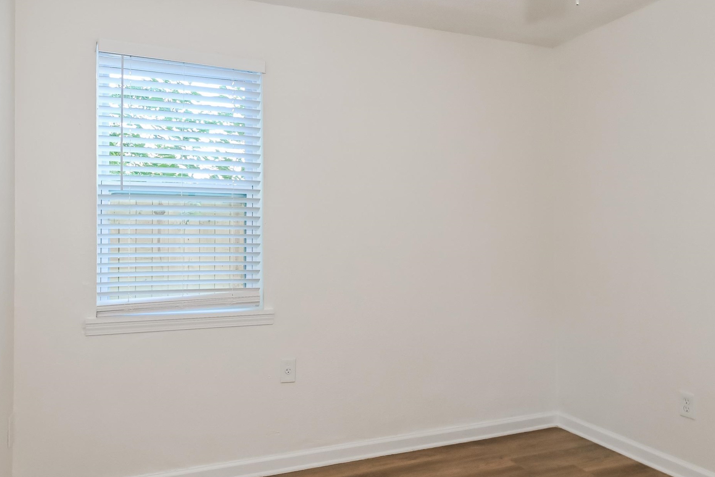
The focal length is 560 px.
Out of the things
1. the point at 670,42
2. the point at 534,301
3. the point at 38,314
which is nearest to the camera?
the point at 38,314

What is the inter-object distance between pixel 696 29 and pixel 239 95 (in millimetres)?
2341

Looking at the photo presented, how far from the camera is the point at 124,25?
105 inches

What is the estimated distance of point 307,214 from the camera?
3083 millimetres

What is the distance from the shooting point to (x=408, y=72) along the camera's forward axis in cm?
338

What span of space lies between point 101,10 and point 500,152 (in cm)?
243

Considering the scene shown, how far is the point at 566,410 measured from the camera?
378 centimetres

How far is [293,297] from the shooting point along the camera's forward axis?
10.0 feet

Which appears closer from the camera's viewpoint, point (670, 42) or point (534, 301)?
point (670, 42)

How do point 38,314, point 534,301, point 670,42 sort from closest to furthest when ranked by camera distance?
point 38,314, point 670,42, point 534,301

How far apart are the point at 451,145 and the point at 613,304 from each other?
53.1 inches

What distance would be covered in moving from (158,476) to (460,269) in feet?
6.73

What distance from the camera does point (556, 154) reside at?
12.5 ft

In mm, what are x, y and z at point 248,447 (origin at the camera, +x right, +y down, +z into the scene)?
(-579, 1102, 2944)

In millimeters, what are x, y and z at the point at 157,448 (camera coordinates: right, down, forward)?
(-993, 1038, 2741)

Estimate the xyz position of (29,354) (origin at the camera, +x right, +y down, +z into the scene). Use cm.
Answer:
(-150, 53, 251)

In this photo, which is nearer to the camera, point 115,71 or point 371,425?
point 115,71

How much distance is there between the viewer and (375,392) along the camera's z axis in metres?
3.27

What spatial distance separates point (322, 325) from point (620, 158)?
78.0 inches

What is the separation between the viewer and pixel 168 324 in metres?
2.76

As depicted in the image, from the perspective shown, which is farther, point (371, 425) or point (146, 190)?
point (371, 425)

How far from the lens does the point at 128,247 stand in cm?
270

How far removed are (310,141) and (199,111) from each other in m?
0.61
